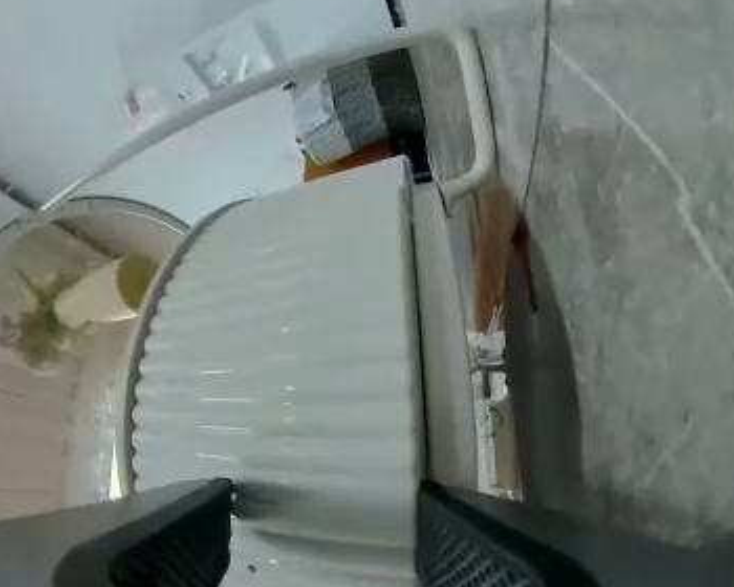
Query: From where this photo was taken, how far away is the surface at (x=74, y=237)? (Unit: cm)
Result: 194.5
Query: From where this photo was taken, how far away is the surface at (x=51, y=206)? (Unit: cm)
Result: 23.8
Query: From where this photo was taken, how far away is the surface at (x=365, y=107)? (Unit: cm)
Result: 98.6
